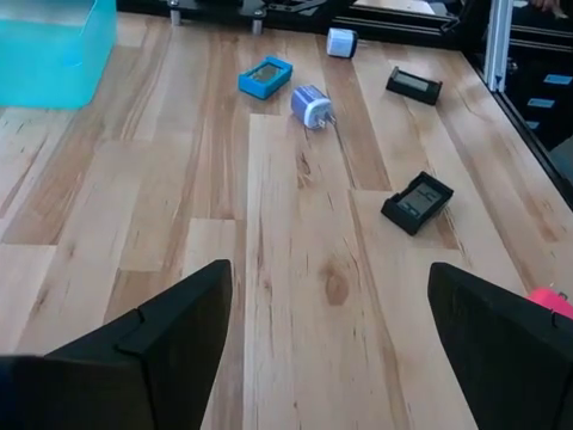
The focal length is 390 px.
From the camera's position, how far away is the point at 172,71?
0.433 meters

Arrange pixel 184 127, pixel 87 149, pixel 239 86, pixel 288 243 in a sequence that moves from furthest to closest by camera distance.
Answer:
pixel 239 86, pixel 184 127, pixel 87 149, pixel 288 243

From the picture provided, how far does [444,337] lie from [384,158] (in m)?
0.306

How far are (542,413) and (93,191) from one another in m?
0.316

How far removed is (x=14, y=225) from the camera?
27.7 cm

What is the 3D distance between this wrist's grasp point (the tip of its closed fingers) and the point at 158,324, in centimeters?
5.3

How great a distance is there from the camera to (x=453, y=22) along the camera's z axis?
22.12 inches

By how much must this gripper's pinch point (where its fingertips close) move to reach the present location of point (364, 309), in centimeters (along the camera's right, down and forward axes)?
(4.2, 4.7, 16.1)

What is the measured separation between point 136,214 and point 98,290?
67 millimetres

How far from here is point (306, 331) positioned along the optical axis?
10.01 inches

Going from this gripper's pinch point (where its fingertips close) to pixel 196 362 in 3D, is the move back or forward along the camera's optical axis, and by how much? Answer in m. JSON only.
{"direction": "back", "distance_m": 0.029}

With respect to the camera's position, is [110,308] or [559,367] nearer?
[559,367]

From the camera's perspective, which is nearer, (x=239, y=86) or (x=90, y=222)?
(x=90, y=222)

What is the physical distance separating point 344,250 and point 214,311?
222 millimetres

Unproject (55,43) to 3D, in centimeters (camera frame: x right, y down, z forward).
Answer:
(-25.6, -19.0, 43.2)

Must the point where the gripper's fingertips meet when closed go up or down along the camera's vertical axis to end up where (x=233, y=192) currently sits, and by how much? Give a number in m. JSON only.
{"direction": "up", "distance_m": 0.038}

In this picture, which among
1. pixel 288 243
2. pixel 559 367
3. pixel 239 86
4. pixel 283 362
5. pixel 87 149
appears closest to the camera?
pixel 559 367

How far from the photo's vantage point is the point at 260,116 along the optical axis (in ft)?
1.315

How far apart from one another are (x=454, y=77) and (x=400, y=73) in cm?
9.8

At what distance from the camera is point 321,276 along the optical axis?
28.4 cm

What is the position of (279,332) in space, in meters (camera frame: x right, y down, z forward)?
(-0.004, 0.077, 0.251)

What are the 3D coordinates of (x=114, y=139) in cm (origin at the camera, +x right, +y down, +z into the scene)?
(-15.4, -6.8, 34.9)

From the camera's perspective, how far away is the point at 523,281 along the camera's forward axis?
11.98 inches

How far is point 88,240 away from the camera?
27.7 centimetres

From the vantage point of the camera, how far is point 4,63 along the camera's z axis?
33.2 cm

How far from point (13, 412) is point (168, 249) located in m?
0.253

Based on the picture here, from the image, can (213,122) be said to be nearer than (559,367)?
No
